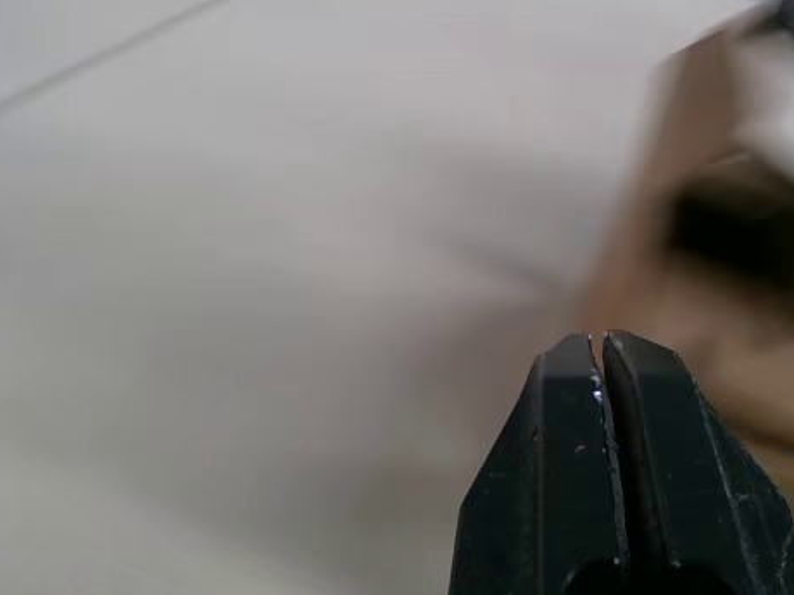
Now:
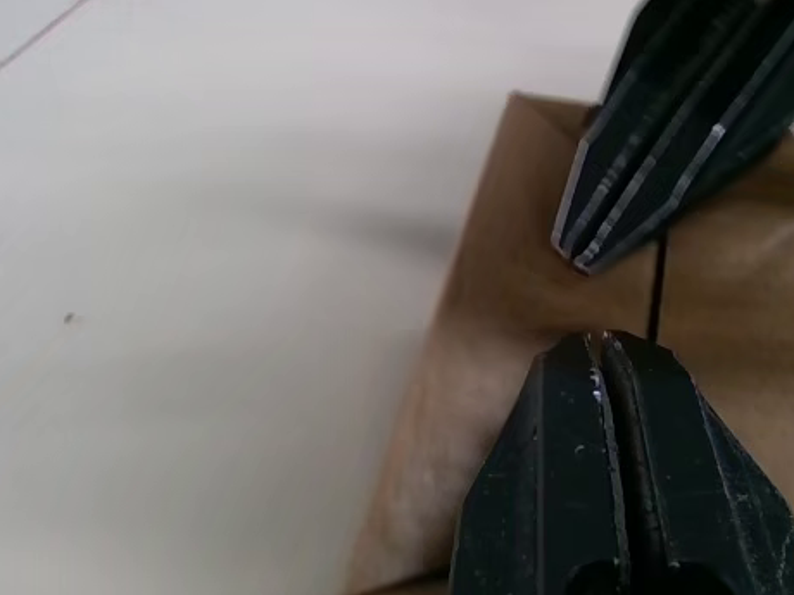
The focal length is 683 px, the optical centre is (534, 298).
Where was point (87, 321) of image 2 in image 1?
[279, 228]
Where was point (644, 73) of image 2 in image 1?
moved
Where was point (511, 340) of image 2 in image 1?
[708, 288]
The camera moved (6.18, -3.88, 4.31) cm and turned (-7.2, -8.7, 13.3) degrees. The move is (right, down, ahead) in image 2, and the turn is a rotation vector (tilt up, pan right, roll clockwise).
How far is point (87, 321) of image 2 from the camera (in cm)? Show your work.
Same point in image 1: (279, 228)
Lens distortion: small
Without the rotation = (279, 228) rotated by (7.2, 8.7, -13.3) degrees = (369, 193)
Shift in x = 369 - 87 = 282 px
Pixels from centre = 369 - 534 = -165 px
Depth = (focal length · move right - pixels from centre · move ahead) / shift = (683 · 6.18 - (-165) · 4.31) / 282 = (4220.94 - (-711.15)) / 282 = 4932.09 / 282 = 17.5 cm
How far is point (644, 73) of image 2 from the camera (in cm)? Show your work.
Same point in image 1: it moved, so can't triangulate
Estimated depth ≈ 11.1 cm
